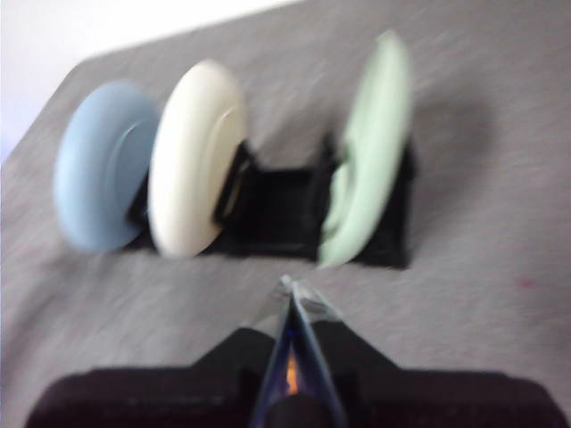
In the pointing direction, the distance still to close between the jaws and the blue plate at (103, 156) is 28.4 centimeters.
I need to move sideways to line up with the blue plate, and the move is 18.9 centimeters left.
